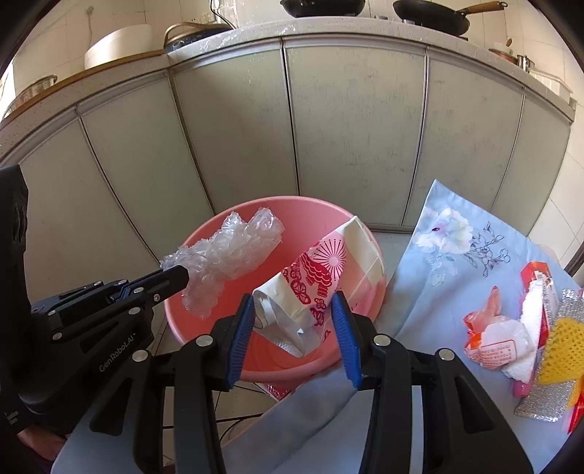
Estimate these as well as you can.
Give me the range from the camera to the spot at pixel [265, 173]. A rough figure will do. 76 centimetres
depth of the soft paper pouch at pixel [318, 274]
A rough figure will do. 12 centimetres
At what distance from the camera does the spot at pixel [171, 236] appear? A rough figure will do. 67 centimetres
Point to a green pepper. No green pepper visible
